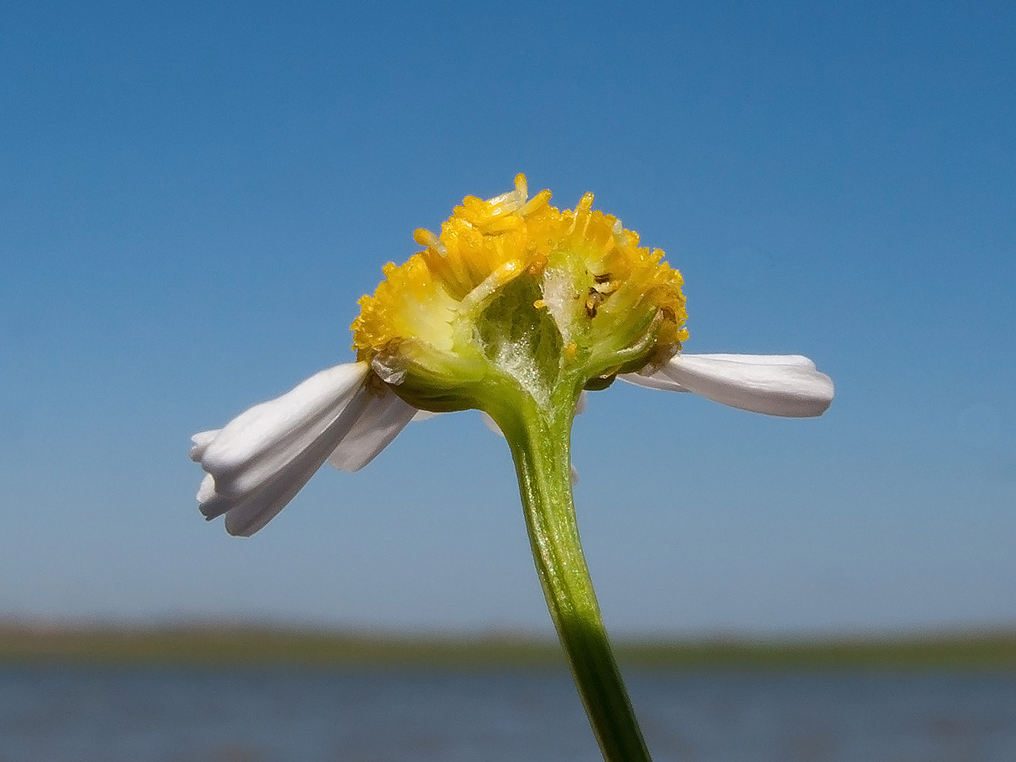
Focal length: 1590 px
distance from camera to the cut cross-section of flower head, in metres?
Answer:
0.036 metres
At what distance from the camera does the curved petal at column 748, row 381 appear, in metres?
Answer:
0.041 metres
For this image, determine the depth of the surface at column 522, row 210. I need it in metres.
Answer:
0.037 metres
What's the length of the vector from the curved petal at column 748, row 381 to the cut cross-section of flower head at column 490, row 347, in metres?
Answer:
0.009 metres
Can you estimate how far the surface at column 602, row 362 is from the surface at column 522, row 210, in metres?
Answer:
0.004 metres
